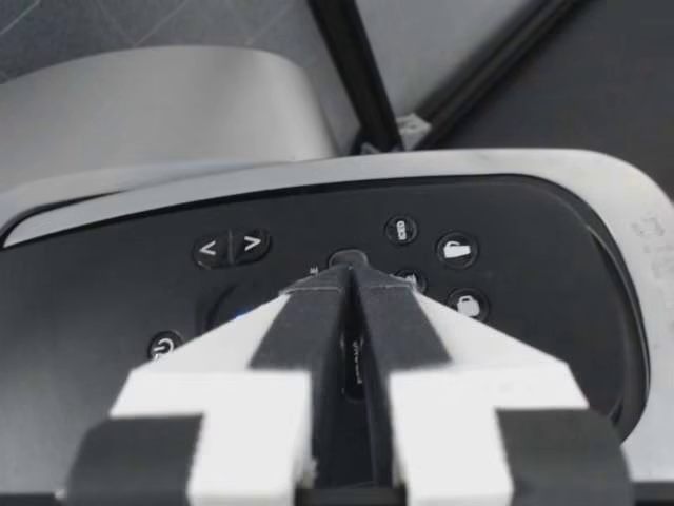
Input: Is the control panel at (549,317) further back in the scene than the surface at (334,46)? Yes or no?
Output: No
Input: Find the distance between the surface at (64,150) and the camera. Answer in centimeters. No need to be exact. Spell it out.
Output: Twenty-two centimetres
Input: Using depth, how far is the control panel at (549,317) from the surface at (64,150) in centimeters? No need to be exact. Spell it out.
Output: Sixteen centimetres
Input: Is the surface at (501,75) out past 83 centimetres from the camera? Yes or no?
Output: No
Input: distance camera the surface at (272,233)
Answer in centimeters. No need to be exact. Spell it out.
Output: Eighteen centimetres
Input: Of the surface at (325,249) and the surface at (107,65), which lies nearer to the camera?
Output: The surface at (325,249)
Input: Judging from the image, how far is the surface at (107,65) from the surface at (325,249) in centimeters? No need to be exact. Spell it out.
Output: Twelve centimetres
